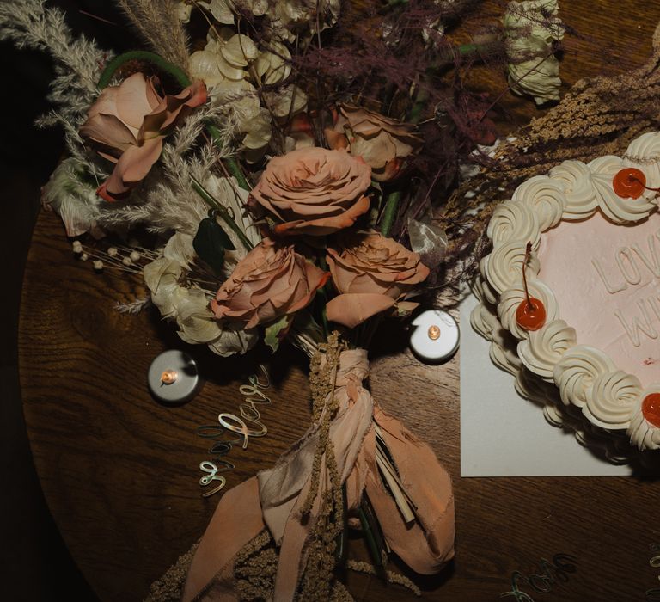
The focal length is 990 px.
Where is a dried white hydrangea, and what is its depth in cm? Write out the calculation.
Location: (242, 82)
Endpoints: (211, 31), (271, 134)
Size in the image = sqrt((271 - 211)^2 + (134 - 31)^2) = 119 px
Physical size: about 7.8 cm
Depth = focal length * physical size / size in the image = 990 * 7.8 / 119 = 64.9 cm
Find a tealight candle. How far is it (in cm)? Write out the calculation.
Location: (434, 336)
Endpoints: (430, 363), (437, 310)
Size in the image = sqrt((437 - 430)^2 + (363 - 310)^2) = 53 px
Physical size: about 3.8 cm
Depth = focal length * physical size / size in the image = 990 * 3.8 / 53 = 71.0 cm
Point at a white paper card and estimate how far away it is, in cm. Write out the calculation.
Location: (511, 424)
Endpoints: (460, 322), (559, 476)
Size in the image = sqrt((559 - 460)^2 + (476 - 322)^2) = 183 px
Physical size: about 12.9 cm
Depth = focal length * physical size / size in the image = 990 * 12.9 / 183 = 69.8 cm
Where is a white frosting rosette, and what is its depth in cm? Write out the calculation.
Location: (611, 197)
Endpoints: (594, 159), (635, 221)
Size in the image = sqrt((635 - 594)^2 + (221 - 159)^2) = 74 px
Physical size: about 5.0 cm
Depth = focal length * physical size / size in the image = 990 * 5.0 / 74 = 66.9 cm
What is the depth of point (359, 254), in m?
0.614
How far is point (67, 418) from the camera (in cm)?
72.8
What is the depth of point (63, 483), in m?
0.720
